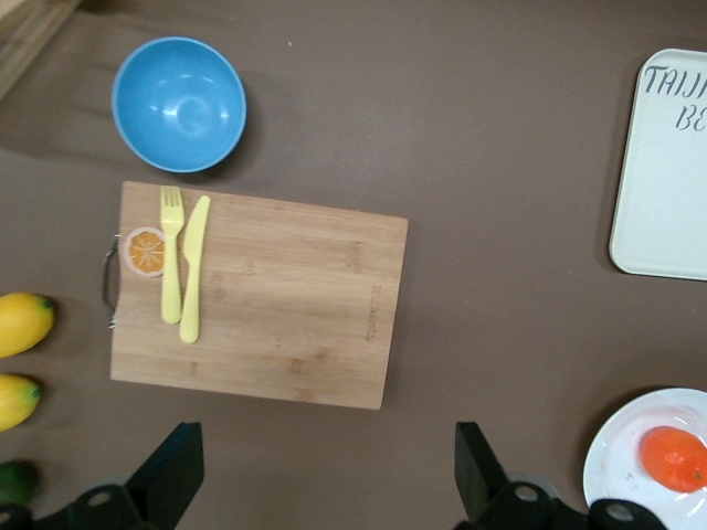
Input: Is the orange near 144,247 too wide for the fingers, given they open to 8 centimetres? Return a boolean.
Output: false
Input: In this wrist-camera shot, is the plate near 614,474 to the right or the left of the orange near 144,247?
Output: right
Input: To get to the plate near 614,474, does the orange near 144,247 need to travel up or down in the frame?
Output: down
